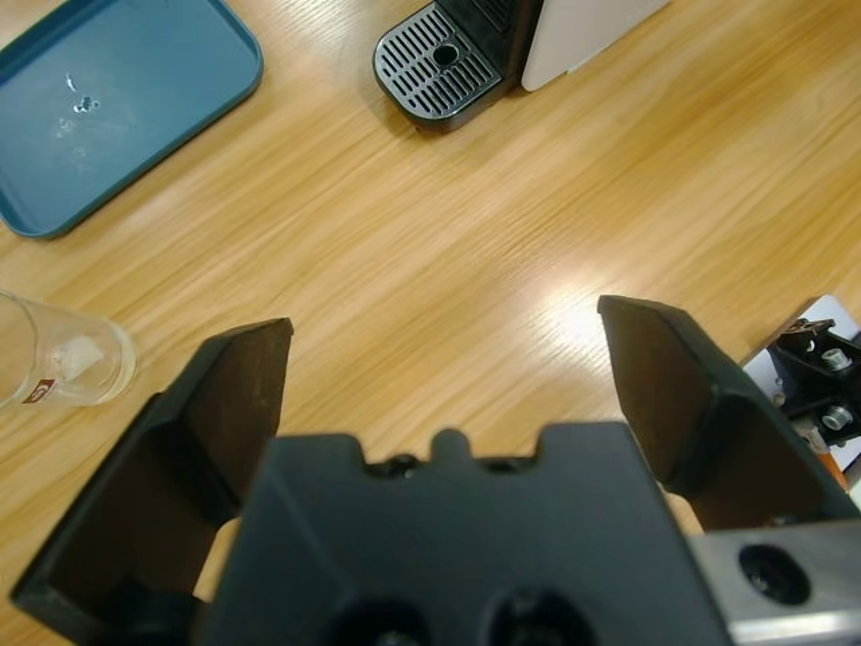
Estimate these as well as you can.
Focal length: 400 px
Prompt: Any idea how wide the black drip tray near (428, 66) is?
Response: roughly 7.5 centimeters

